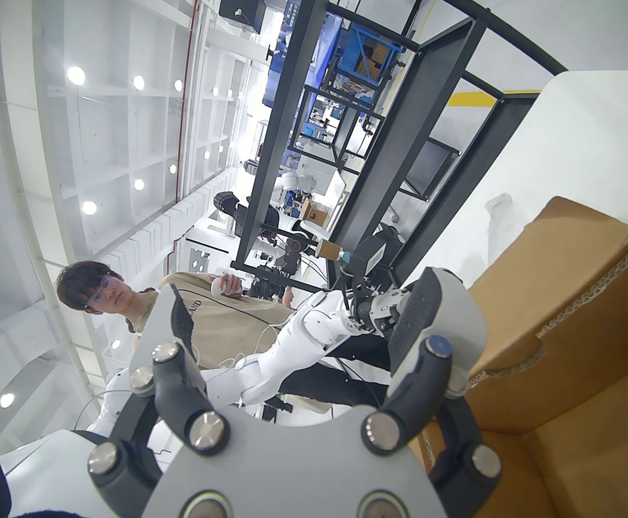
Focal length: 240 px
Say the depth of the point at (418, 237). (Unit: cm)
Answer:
The depth is 98.3 cm.
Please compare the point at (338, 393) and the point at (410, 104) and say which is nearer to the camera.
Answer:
It looks like the point at (410, 104) is nearer.
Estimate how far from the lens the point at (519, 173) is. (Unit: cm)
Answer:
Estimated at 36.7 cm.
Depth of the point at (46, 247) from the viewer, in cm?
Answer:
I'd say 291.7 cm.
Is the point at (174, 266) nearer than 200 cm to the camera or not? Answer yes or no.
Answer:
No
